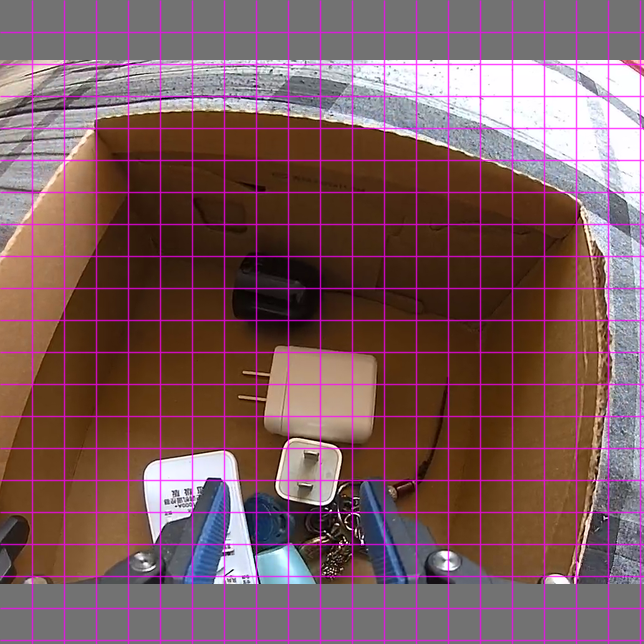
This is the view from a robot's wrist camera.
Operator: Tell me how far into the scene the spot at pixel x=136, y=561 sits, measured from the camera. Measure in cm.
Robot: 6.4 cm
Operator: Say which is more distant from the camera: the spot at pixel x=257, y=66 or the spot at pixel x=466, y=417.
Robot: the spot at pixel x=257, y=66
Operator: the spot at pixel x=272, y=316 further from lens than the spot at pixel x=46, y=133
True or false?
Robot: false
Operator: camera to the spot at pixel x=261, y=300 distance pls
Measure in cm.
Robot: 19.0 cm
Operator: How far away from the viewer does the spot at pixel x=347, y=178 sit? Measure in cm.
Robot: 14.8 cm
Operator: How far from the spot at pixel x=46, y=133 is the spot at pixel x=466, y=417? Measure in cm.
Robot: 48.5 cm
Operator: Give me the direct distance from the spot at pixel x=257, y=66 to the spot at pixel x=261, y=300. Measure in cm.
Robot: 29.9 cm
